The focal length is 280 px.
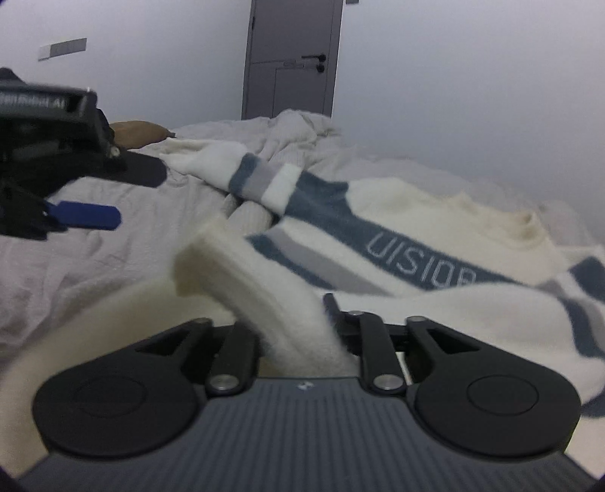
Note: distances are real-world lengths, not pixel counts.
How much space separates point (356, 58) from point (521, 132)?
935 millimetres

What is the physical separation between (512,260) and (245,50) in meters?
2.38

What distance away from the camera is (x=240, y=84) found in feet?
6.70

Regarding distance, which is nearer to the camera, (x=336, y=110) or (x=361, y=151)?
(x=361, y=151)

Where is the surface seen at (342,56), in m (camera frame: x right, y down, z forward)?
(0.190, -1.016, 1.336)

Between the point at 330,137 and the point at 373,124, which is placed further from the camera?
the point at 373,124

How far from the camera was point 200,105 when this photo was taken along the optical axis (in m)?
1.93

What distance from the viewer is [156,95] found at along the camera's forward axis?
166.6 cm

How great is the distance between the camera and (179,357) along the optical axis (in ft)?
0.21

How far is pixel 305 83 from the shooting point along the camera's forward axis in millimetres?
1608

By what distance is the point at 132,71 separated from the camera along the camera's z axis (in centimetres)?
145.5

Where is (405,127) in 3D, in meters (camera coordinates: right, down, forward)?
(0.455, -0.516, 1.190)

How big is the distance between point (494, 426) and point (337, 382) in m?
0.04

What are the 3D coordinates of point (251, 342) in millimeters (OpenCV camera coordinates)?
(-16, 29, 74)

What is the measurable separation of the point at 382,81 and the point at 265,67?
103.3 cm

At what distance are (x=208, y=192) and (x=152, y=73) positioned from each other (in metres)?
1.92

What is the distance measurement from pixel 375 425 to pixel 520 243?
358mm

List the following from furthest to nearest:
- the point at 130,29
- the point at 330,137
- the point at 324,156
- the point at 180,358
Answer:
1. the point at 130,29
2. the point at 330,137
3. the point at 324,156
4. the point at 180,358

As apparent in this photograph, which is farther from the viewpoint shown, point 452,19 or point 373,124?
point 373,124

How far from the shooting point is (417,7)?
2.956 ft

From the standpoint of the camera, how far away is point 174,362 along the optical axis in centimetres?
6.1

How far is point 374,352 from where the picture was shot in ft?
0.23

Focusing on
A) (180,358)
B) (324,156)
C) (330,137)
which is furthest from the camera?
(330,137)
